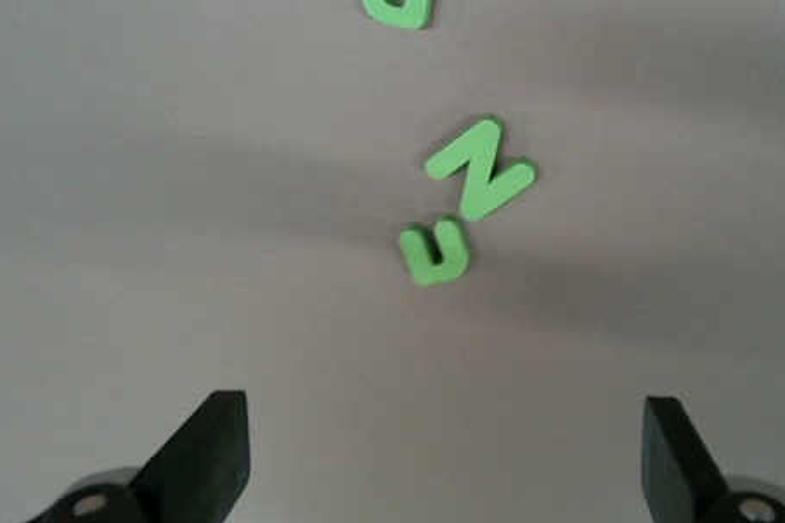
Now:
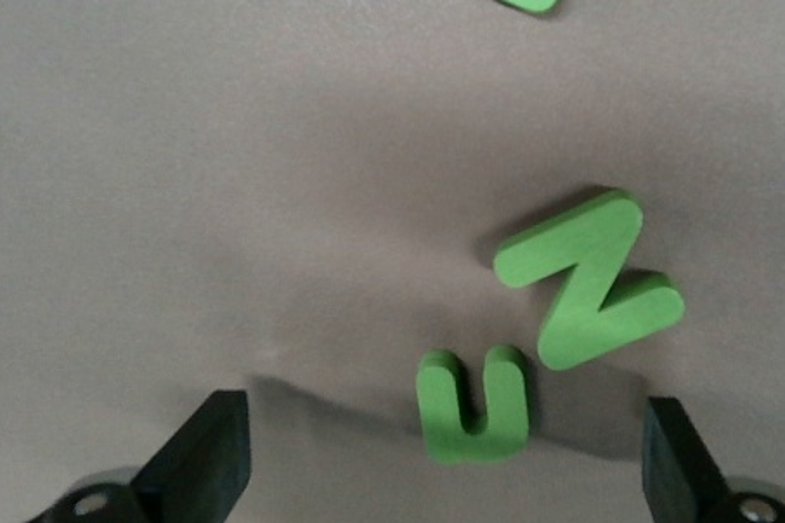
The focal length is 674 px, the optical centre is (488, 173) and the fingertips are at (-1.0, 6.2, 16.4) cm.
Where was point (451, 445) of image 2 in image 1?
[427, 273]
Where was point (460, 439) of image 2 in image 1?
[432, 269]
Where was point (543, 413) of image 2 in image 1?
[476, 246]
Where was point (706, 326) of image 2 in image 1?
[556, 182]
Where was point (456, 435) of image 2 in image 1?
[430, 267]
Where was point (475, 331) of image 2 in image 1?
[428, 208]
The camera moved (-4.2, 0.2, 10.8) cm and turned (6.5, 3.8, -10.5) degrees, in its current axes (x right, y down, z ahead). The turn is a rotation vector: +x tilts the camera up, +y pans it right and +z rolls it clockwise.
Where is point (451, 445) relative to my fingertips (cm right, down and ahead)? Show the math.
Same point in image 1: (427, 273)
Lens distortion: small
Corrected for the turn = (427, 273) rotated by (-6.5, -3.8, 10.5) degrees = (355, 336)
Parallax in y = 336 - 445 = -109 px
Pixels from centre = 336 - 173 = 163 px
Depth = (focal length * move down - pixels from centre * move ahead) / parallax = (674 * 0.2 - 163 * 10.8) / (-109) = (134.8 - 1760.4) / (-109) = -1625.6 / (-109) = 14.9 cm
Right of the camera = (x - centre x) * depth / focal length = (451 - 488) * 14.9 / 674 = -0.8 cm
Down from the camera = (y - centre y) * depth / focal length = (445 - 173) * 14.9 / 674 = 6.0 cm
From the fingertips = (right, down, depth) - fingertips = (-0.8, 6.0, 14.9) - (-1.0, 6.2, 16.4) = (0.2, -0.2, -1.5) cm
Between the fingers? yes
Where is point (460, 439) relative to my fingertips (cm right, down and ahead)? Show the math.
Same point in image 1: (432, 269)
Lens distortion: small
Corrected for the turn = (432, 269) rotated by (-6.5, -3.8, 10.5) degrees = (361, 333)
Parallax in y = 333 - 439 = -106 px
Pixels from centre = 333 - 173 = 160 px
Depth = (focal length * move down - pixels from centre * move ahead) / parallax = (674 * 0.2 - 160 * 10.8) / (-106) = (134.8 - 1728) / (-106) = -1593.2 / (-106) = 15.0 cm
Right of the camera = (x - centre x) * depth / focal length = (460 - 488) * 15.0 / 674 = -0.6 cm
Down from the camera = (y - centre y) * depth / focal length = (439 - 173) * 15.0 / 674 = 5.9 cm
From the fingertips = (right, down, depth) - fingertips = (-0.6, 5.9, 15.0) - (-1.0, 6.2, 16.4) = (0.4, -0.3, -1.4) cm
Between the fingers? yes
